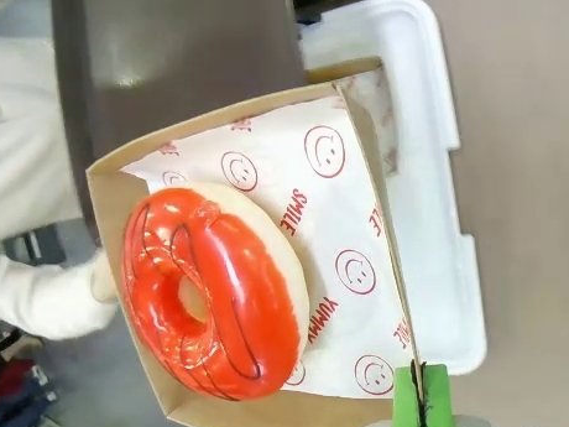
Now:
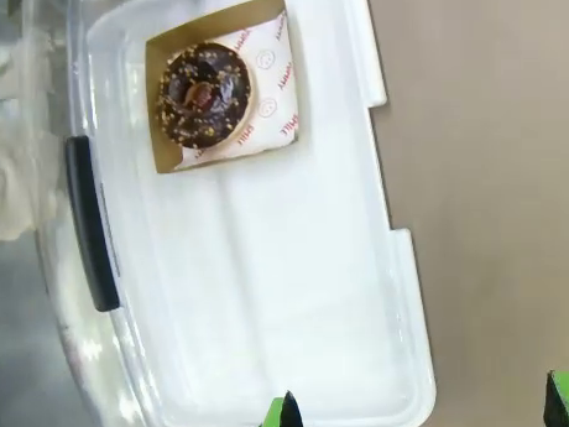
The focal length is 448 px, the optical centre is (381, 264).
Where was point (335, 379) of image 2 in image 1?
[415, 332]
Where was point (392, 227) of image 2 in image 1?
[462, 232]
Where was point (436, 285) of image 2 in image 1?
[489, 272]
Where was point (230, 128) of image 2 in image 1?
hidden
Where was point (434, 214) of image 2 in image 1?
[491, 224]
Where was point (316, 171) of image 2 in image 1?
[408, 188]
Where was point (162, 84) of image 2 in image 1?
hidden
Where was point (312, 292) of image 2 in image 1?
[402, 272]
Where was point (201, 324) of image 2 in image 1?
hidden
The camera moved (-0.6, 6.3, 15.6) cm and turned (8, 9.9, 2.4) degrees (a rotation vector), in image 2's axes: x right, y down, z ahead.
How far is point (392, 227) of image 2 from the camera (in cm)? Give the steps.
In image 1: (462, 232)
Lens distortion: small
With the camera's turn undone = (462, 232) rotated by (-8, -9.9, -2.4) degrees = (384, 293)
Shift in y = 293 − 227 = 66 px
Pixels from centre = 293 − 264 = 29 px
Depth = (focal length × move down − pixels from centre × move ahead) ÷ shift = (448 × 6.3 − 29 × 15.6) ÷ 66 = (2822.4 − 452.4) ÷ 66 = 2370 ÷ 66 = 35.9 cm
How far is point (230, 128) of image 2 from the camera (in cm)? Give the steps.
In image 1: hidden, so can't triangulate
Depth by eye ≈ 34.1 cm
